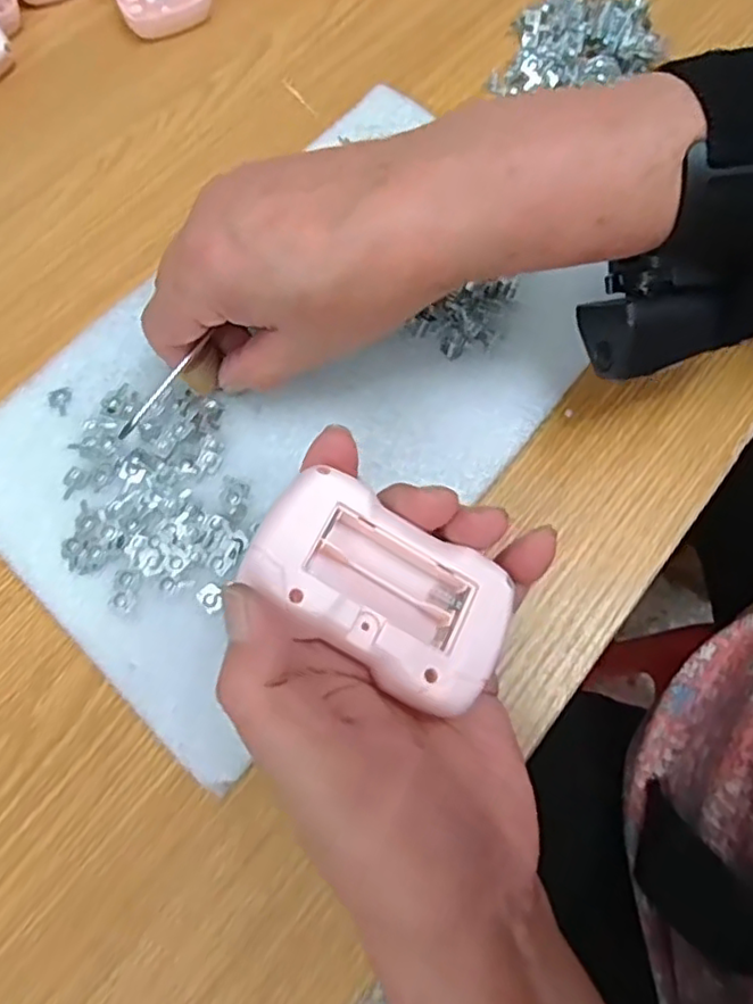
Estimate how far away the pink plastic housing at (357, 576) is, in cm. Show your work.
Opposite edges: (264, 520), (498, 663)
True span ≈ 8.9 cm
Apparent span = sqrt((498 - 264)^2 + (663 - 520)^2) = 274 px
Focal length ≈ 700 px
Distance = focal length * true span / apparent span = 700 * 8.9 / 274 = 22.7 cm
